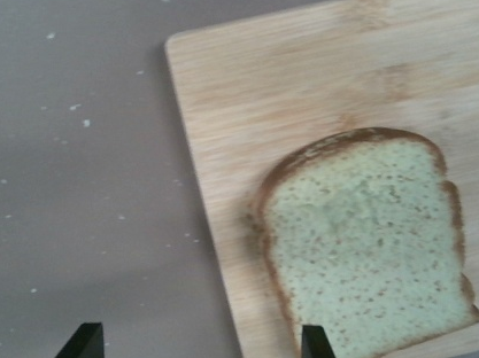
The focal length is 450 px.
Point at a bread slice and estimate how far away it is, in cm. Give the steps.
Position in the image: (358, 213)
Edges: (273, 276), (460, 209)
Span in pixels = √((460 − 273)² + (276 − 209)²) = 199 px
Real span ≈ 10.6 cm
Distance from the camera = focal length × real span ÷ span in pixels = 450 × 10.6 ÷ 199 = 24.0 cm
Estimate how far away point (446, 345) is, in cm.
29.6
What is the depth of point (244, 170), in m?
0.23
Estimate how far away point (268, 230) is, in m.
0.24
